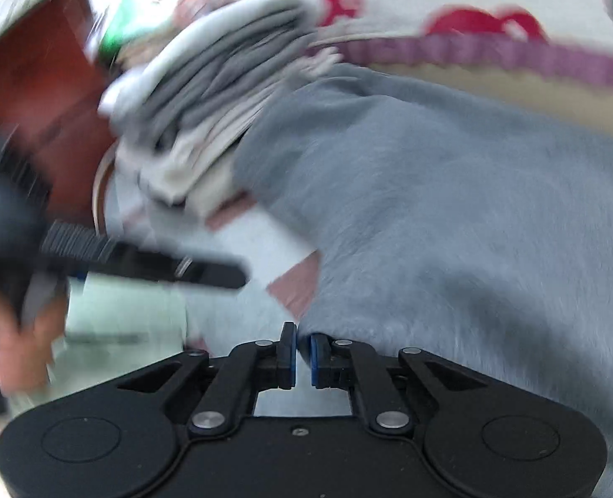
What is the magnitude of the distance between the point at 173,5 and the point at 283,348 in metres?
1.024

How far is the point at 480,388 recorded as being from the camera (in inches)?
2.43

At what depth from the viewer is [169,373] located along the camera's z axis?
7.8 centimetres

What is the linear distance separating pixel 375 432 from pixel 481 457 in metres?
0.022

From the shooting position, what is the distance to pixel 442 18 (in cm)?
29.0

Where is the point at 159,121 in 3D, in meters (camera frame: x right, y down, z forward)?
(-0.162, -0.142, 0.301)

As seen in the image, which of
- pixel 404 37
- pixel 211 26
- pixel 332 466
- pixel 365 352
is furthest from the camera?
pixel 404 37

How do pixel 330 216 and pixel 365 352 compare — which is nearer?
pixel 365 352

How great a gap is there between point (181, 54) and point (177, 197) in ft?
0.564

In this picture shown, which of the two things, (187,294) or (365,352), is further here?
(187,294)

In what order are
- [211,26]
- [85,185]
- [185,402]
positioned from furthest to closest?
[85,185]
[211,26]
[185,402]

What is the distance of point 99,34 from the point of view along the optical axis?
1.947 feet

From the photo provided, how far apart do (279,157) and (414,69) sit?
9.89 inches

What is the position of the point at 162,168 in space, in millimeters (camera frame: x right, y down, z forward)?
(-160, -90, 316)

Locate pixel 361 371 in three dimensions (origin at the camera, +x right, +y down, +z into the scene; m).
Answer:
(0.015, 0.032, 0.077)

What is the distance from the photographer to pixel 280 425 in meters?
0.055

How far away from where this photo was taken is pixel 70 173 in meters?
0.585

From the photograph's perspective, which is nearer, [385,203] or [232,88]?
[385,203]

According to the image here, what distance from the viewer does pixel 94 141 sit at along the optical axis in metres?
0.607

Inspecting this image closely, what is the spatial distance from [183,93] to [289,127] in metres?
0.129

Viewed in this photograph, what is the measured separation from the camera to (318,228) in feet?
0.869

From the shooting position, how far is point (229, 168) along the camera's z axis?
0.371m

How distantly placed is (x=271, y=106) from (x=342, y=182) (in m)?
0.154
